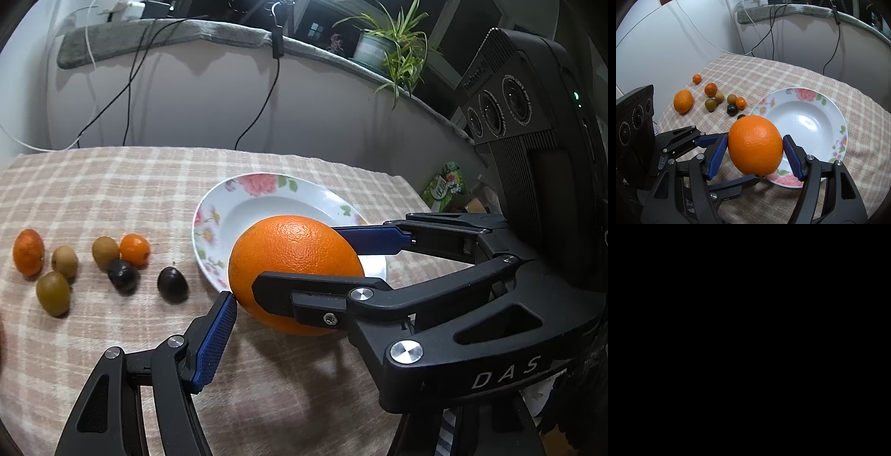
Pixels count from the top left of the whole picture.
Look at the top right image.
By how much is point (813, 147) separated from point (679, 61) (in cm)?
52.5

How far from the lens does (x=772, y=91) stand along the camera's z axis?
255 millimetres

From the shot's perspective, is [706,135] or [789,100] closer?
[706,135]

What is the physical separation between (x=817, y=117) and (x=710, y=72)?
401 millimetres

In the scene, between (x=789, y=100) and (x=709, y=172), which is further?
(x=789, y=100)

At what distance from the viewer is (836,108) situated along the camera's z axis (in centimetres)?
15.5

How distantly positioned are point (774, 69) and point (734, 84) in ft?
0.42

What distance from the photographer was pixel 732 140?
0.10m

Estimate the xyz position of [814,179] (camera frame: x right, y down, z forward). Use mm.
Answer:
(39, 46, 49)

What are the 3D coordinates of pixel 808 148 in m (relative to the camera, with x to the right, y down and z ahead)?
(0.092, 0.067, 0.155)

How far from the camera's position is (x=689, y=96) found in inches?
10.82

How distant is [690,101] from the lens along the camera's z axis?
275mm

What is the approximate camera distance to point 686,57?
34.9cm

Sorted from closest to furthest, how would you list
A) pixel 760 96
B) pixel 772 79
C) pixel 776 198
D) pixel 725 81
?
pixel 776 198
pixel 760 96
pixel 772 79
pixel 725 81

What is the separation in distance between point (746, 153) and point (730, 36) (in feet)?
1.93

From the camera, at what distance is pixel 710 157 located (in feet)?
0.25

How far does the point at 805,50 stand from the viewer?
355 mm

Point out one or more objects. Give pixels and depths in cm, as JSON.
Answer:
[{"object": "greenish fruit", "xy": [710, 105], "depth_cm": 25.2}, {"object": "larger mandarin", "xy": [710, 89], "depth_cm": 27.9}, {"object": "checked tablecloth", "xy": [788, 72], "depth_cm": 28.6}, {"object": "small mandarin", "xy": [740, 102], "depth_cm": 23.4}, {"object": "tiny mandarin", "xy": [697, 79], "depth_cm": 35.4}, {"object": "orange", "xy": [753, 151], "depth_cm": 9.3}]
